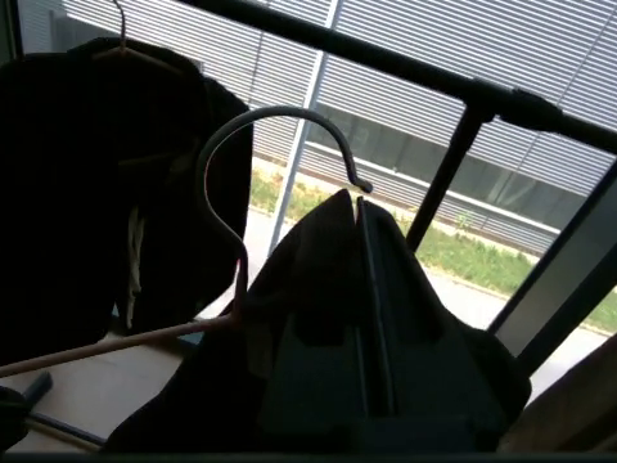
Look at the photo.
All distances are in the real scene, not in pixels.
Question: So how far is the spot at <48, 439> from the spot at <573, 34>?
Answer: 158.4 cm

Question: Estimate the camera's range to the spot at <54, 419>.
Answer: 118.6 cm

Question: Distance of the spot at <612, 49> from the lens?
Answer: 76.6 cm

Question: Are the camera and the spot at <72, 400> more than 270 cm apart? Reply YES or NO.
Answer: NO

